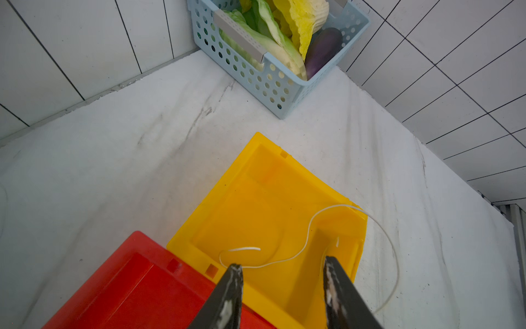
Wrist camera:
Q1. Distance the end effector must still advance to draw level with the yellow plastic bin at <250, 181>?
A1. 13.9 cm

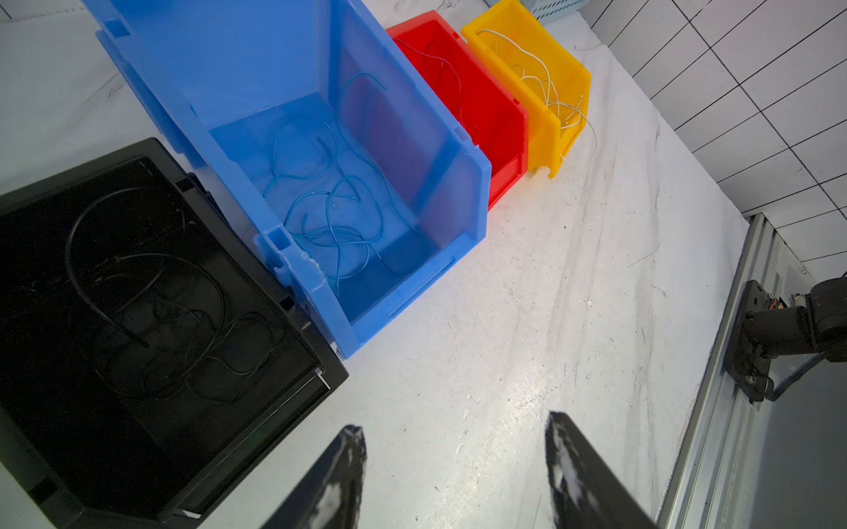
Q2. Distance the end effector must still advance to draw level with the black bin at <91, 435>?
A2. 3.7 cm

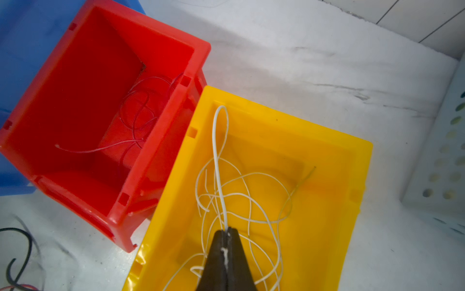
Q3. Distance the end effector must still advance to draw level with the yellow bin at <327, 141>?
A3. 3.5 cm

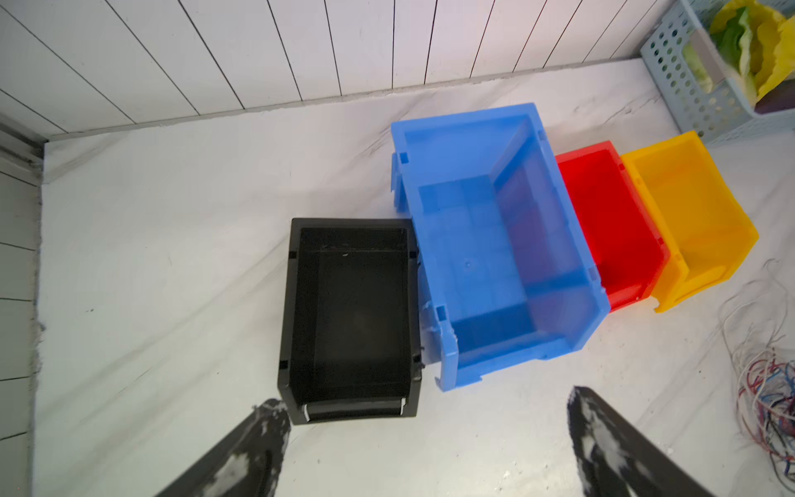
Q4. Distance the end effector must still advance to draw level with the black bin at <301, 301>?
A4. 15.1 cm

